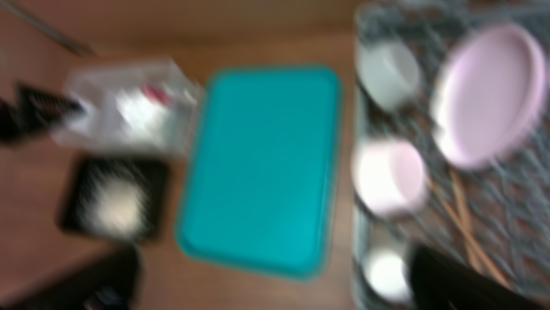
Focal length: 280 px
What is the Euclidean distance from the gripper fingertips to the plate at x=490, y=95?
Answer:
41.4 cm
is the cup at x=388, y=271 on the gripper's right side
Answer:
yes
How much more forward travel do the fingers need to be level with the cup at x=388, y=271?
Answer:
18.7 cm
